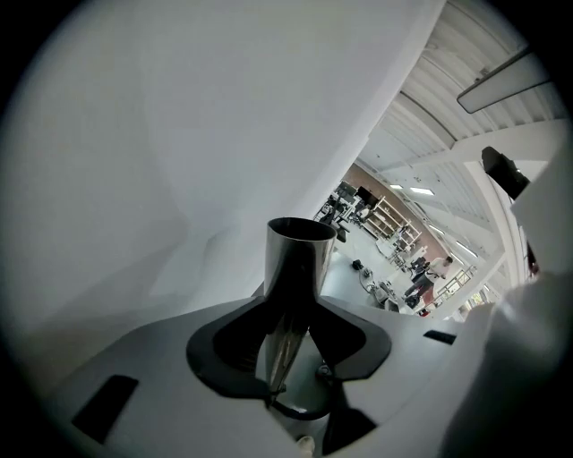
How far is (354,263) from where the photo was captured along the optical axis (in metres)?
2.00

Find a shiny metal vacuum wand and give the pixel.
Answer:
(297, 268)

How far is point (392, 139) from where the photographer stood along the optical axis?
2.46 metres

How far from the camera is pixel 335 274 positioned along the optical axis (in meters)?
1.62

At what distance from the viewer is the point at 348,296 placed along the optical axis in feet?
4.64
